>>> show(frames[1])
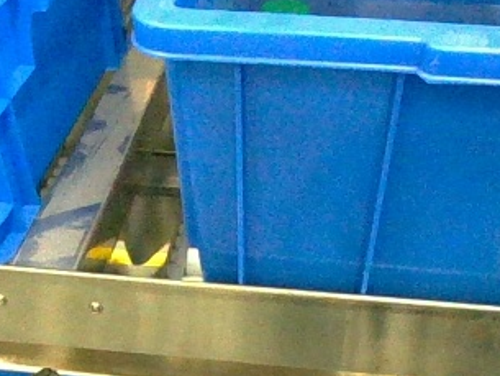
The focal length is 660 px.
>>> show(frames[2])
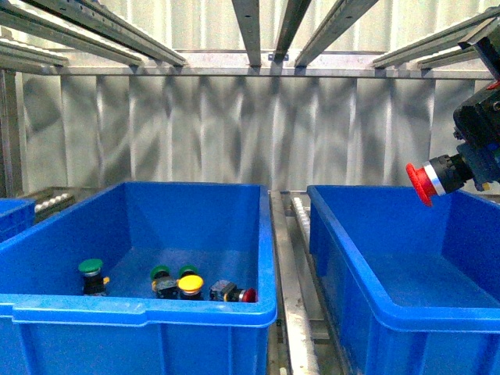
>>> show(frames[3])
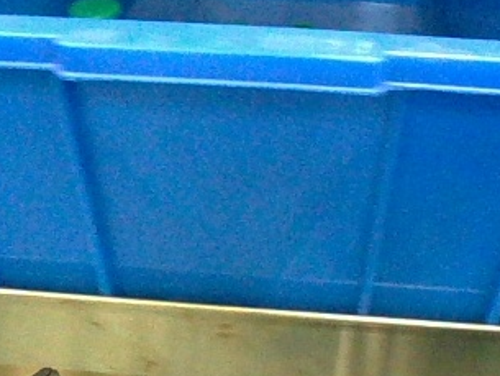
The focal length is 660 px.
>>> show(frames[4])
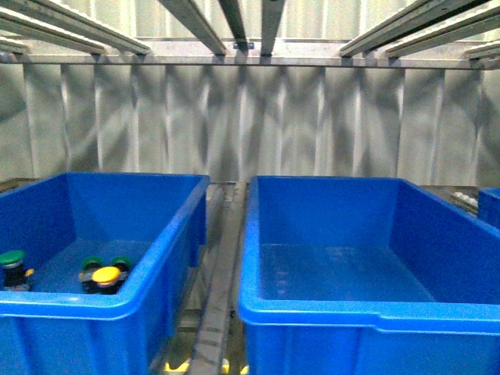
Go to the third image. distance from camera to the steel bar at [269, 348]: 304 millimetres
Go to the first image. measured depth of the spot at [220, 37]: 258 millimetres
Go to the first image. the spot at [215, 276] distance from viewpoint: 356 millimetres
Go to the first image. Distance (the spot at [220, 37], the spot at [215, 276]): 145 millimetres
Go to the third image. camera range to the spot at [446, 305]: 325 millimetres
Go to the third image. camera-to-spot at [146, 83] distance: 260 millimetres
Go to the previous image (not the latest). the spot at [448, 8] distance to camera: 585 millimetres
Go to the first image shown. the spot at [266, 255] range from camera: 338 millimetres
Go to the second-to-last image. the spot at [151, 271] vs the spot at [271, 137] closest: The spot at [271, 137]
